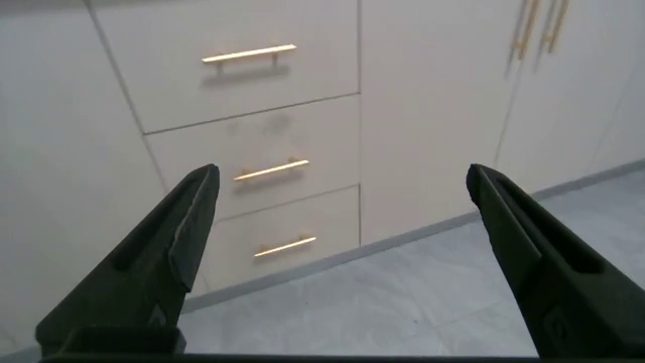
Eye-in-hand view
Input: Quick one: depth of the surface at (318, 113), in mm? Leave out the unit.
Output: 671
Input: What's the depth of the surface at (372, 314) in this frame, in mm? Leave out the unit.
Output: 833
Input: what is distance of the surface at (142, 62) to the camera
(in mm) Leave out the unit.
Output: 508
